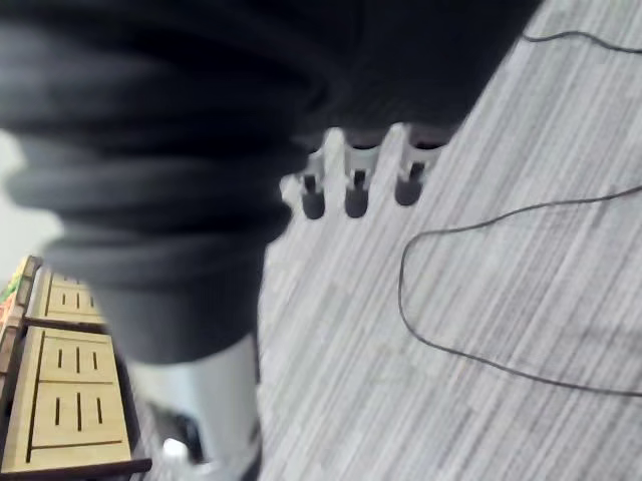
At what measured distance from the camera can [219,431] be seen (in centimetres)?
6.5

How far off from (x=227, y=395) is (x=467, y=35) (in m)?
0.09

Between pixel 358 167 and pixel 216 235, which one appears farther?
pixel 358 167

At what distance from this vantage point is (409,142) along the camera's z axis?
122 millimetres

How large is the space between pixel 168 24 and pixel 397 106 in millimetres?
56

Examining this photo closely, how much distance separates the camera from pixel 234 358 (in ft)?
0.21

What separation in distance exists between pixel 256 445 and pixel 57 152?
73 mm

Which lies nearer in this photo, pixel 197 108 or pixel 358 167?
pixel 197 108

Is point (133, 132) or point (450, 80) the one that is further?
point (450, 80)

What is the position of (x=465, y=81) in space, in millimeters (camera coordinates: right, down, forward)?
(37, -41, 72)

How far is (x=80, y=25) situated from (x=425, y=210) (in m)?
0.71

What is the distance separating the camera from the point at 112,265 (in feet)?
0.17

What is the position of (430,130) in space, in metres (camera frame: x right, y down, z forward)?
(0.039, -0.041, 0.101)

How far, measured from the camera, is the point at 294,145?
63 millimetres

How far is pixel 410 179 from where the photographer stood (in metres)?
0.15

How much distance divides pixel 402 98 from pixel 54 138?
72 millimetres

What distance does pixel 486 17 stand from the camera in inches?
2.37

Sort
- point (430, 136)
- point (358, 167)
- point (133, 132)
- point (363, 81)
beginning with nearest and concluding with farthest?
point (133, 132) → point (363, 81) → point (430, 136) → point (358, 167)

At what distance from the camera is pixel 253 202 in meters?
0.06

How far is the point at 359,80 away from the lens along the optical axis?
0.223 ft

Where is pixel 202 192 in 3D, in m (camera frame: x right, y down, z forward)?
(-0.020, -0.011, 0.054)

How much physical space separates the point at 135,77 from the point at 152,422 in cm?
6.6

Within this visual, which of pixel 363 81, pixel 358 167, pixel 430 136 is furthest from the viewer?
pixel 358 167
